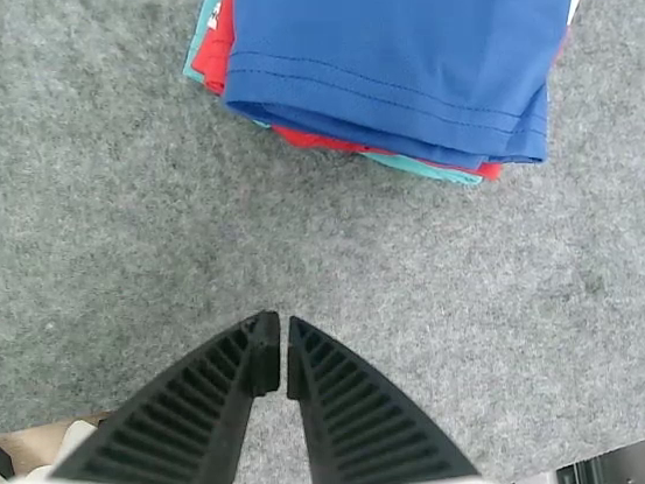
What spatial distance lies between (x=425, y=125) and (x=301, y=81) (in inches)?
2.05

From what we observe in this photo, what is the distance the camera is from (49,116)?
221 millimetres

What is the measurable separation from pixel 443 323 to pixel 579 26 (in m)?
0.179

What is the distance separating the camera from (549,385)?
303 mm

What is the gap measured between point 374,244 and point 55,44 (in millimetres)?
169

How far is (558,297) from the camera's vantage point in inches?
11.81

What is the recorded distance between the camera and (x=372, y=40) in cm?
19.5

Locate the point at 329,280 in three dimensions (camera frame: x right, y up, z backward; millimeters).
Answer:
(3, -19, -261)

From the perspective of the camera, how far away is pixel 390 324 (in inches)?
10.72

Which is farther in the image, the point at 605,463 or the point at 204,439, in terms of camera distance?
the point at 605,463

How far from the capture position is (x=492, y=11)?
206 mm

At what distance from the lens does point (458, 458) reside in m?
0.089

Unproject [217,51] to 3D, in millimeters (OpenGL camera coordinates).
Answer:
(-41, 74, -205)

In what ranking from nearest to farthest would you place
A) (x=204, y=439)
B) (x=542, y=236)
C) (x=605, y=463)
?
(x=204, y=439) → (x=542, y=236) → (x=605, y=463)

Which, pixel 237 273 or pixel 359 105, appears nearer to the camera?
pixel 359 105

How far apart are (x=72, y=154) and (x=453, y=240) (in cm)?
18.8

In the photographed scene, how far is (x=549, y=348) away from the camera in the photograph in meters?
0.301

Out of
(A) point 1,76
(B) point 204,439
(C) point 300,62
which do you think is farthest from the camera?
(A) point 1,76

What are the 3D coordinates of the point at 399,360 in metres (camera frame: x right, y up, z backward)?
(0.040, -0.062, -0.275)

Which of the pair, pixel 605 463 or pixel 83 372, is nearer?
pixel 83 372

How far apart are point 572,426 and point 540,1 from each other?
0.765ft

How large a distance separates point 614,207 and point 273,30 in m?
0.227

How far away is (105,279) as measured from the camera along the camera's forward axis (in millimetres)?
232
